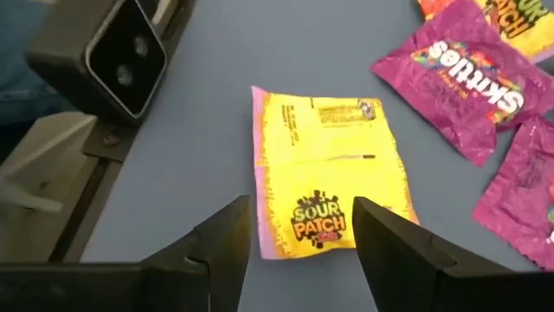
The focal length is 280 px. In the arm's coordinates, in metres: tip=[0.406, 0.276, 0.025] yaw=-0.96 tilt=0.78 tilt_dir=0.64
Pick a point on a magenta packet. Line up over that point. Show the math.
Magenta packet: pixel (458, 64)
Where the gripper would land: (304, 213)
Error right in the image ≈ 0.090 m
Error up in the image ≈ 0.086 m
Image right, in the arm's axes = (cos(yaw), sin(yaw)) = (cos(-0.96), sin(-0.96)) = (0.574, -0.819)
Image up, in the arm's axes = (-sin(yaw), cos(yaw)) = (0.819, 0.574)
Move = error right * image right + error up * image up = 0.090 * (0.574, -0.819) + 0.086 * (0.819, 0.574) = (0.122, -0.024) m
Goal = tip + move = (0.406, 0.276) + (0.122, -0.024) = (0.528, 0.252) m
Length of the move = sqrt(0.122^2 + (-0.024)^2) = 0.124 m
Already lined up (within 0.02 m)? 0.124 >= 0.02, so no
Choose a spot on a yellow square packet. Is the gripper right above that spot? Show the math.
Yellow square packet: pixel (325, 177)
Where the gripper would land: (304, 213)
Error right in the image ≈ 0.010 m
Error up in the image ≈ 0.018 m
Image right, in the arm's axes = (cos(yaw), sin(yaw)) = (cos(-0.96), sin(-0.96)) = (0.574, -0.819)
Image up, in the arm's axes = (-sin(yaw), cos(yaw)) = (0.819, 0.574)
Move = error right * image right + error up * image up = 0.010 * (0.574, -0.819) + 0.018 * (0.819, 0.574) = (0.020, 0.002) m
Goal = tip + move = (0.406, 0.276) + (0.020, 0.002) = (0.426, 0.278) m
Length of the move = sqrt(0.020^2 + 0.002^2) = 0.02010 m
Lined up (within 0.02 m)? 0.02010 >= 0.02, so no
